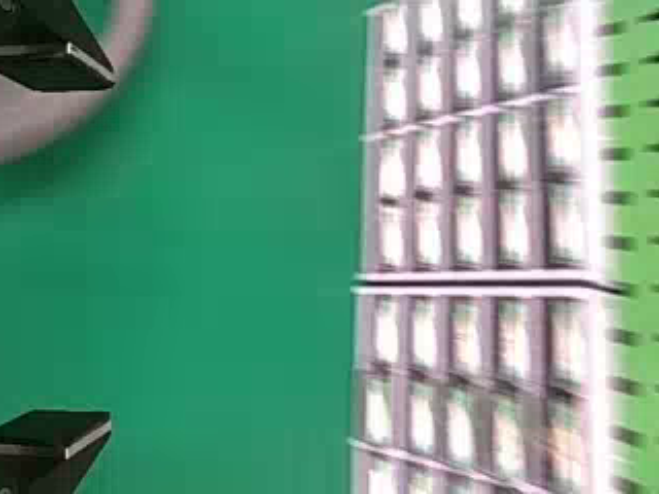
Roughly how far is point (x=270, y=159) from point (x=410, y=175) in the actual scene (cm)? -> It's about 15.5 centimeters.
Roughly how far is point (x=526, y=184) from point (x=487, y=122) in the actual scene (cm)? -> It's about 7.5 centimeters.
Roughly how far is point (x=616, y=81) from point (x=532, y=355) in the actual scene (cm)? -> It's about 34.2 centimeters.
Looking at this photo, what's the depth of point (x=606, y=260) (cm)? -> That's 46.2 centimeters.
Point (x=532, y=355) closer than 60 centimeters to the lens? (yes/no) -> Yes.
